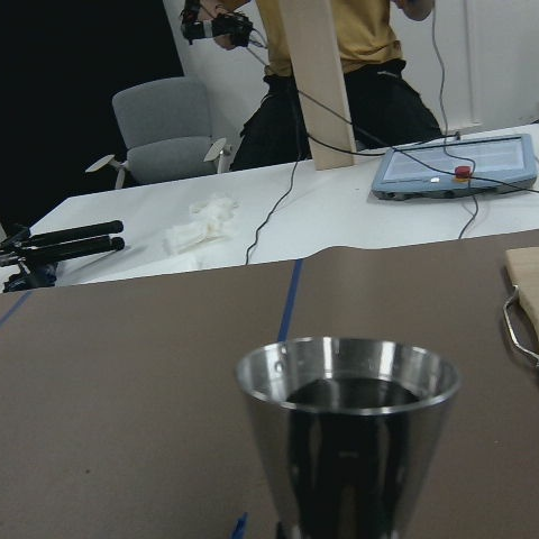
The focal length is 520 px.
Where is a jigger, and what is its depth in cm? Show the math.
Position in the image: (339, 429)
Edges: (255, 437), (437, 437)
Span in the image = 437 − 255 = 182 px
Real span ≈ 6.7 cm
Distance = focal length × real span ÷ span in the image = 520 × 6.7 ÷ 182 = 19.1 cm
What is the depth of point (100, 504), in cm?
40.1
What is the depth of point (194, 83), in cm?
215.0
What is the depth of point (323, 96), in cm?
114.6
